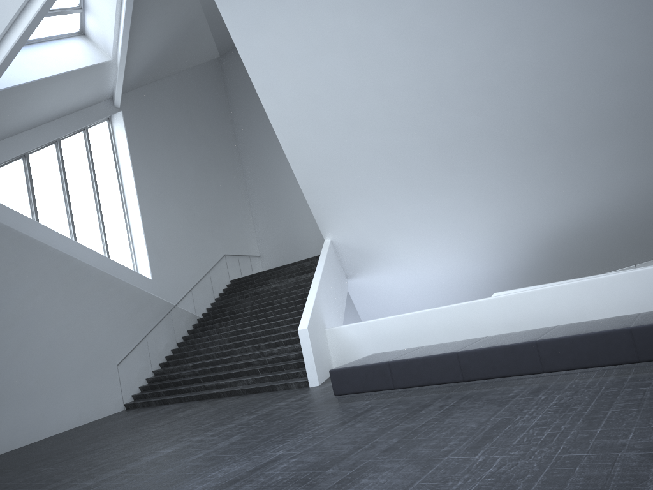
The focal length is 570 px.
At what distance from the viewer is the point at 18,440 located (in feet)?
41.4

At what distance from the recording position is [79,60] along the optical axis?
1505 centimetres

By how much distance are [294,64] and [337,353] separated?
22.6ft

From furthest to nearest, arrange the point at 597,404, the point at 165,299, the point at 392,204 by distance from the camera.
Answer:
the point at 165,299, the point at 392,204, the point at 597,404

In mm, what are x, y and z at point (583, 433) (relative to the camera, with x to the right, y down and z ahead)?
(2302, 1686, 5060)

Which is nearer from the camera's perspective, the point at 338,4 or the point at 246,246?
the point at 338,4

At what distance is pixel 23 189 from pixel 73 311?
3558 mm

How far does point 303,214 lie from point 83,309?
38.4 feet

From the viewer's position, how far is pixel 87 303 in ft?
51.2

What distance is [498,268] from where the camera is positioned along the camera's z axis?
635 inches

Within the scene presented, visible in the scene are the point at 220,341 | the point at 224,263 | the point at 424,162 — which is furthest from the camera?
the point at 224,263

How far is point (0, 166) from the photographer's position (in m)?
14.6

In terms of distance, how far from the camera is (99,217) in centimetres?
1769

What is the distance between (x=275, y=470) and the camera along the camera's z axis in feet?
19.8

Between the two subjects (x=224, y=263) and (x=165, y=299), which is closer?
(x=165, y=299)

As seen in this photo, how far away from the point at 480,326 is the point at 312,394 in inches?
149

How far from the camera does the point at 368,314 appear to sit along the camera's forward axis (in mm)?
21620

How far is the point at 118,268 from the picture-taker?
17.1 metres

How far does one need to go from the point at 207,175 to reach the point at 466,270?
12.1m

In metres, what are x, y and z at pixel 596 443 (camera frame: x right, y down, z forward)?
(2.25, 1.66, 4.72)

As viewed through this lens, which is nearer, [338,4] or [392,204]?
[338,4]

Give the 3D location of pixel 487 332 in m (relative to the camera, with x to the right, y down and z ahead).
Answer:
(3.35, 1.83, 11.78)

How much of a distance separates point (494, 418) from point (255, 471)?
270cm
